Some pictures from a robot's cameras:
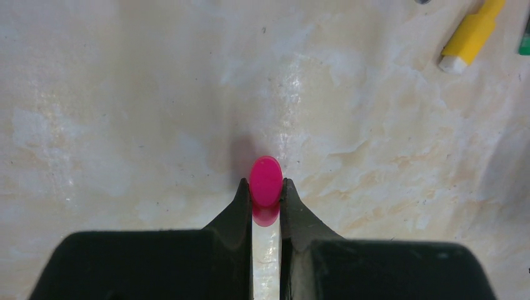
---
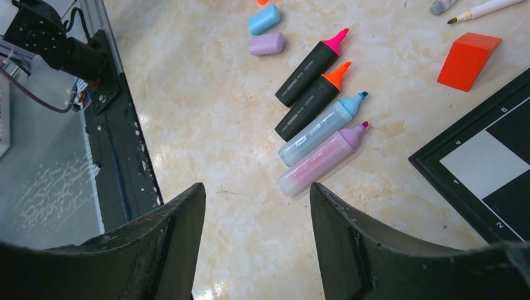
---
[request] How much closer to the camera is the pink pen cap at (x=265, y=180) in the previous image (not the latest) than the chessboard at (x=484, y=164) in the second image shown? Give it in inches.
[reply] 2.4 inches.
